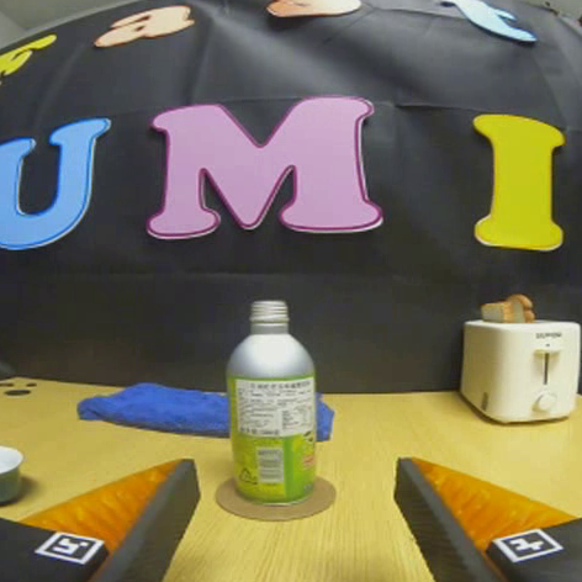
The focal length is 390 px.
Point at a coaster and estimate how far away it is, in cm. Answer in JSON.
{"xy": [258, 512], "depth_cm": 28.0}
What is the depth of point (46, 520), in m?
0.086
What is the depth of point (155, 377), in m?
0.674
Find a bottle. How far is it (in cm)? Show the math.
Position in the image: (269, 364)
Edges: (228, 401), (316, 401)
Size in pixels = 316 - 228 = 88 px
True size ≈ 6.3 cm
Distance from the camera = focal length * true size / size in pixels = 390 * 6.3 / 88 = 27.9 cm
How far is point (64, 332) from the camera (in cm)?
65.5
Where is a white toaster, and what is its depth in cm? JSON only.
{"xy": [520, 354], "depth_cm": 43.5}
